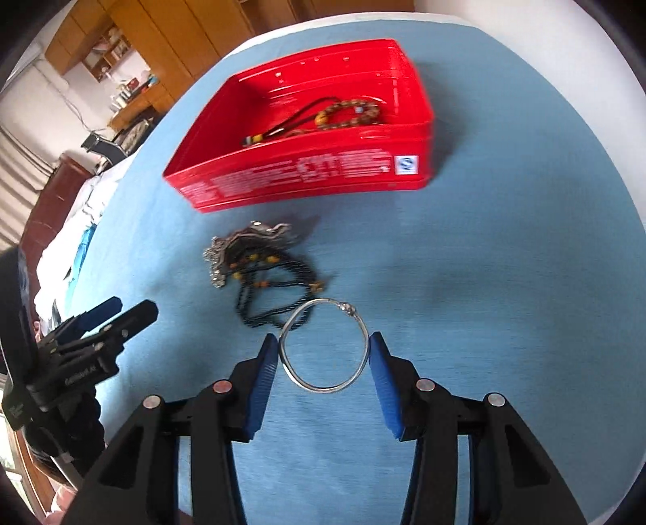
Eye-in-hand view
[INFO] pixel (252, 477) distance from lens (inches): 5.2
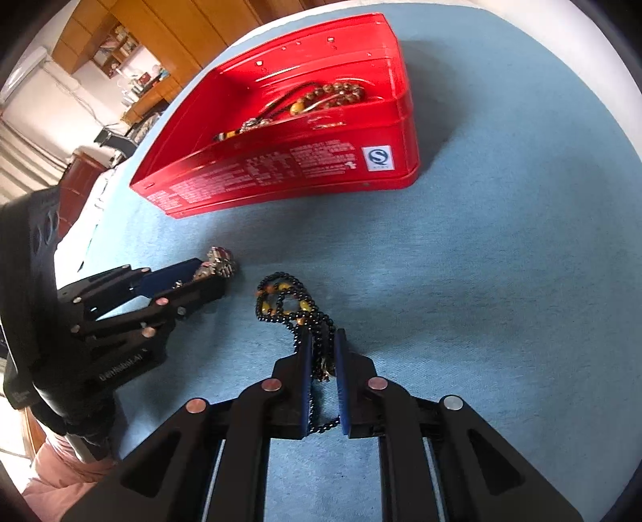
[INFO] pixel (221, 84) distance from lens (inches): 10.1
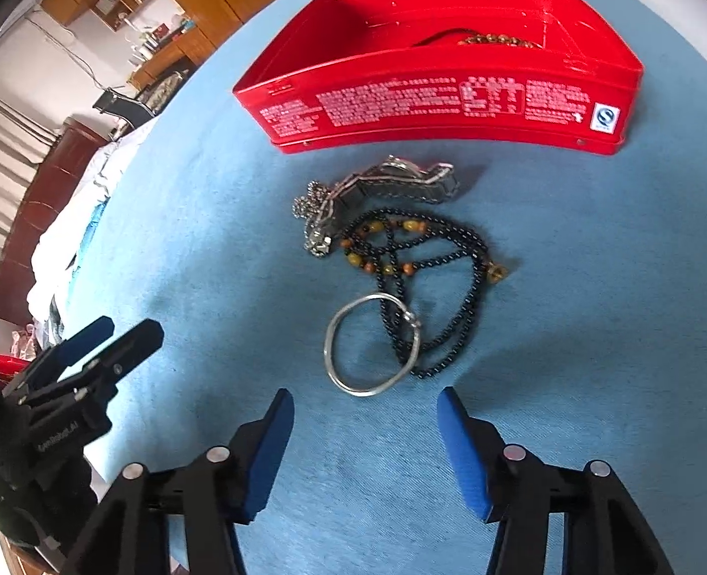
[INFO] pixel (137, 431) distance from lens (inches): 7.0
